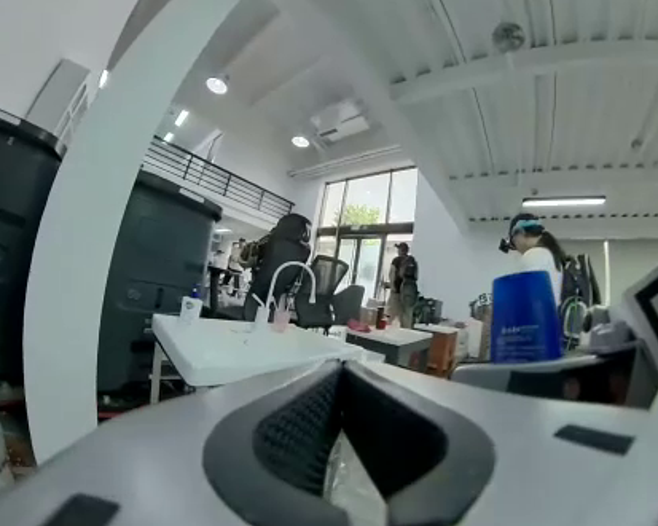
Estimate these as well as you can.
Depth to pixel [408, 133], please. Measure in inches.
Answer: 83.7in
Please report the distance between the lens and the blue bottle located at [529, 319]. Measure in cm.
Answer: 14.5cm
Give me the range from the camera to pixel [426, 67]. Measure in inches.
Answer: 62.0in
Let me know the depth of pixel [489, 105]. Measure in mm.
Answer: 1756mm
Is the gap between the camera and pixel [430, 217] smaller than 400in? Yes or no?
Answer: Yes
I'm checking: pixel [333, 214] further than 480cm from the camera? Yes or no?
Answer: Yes
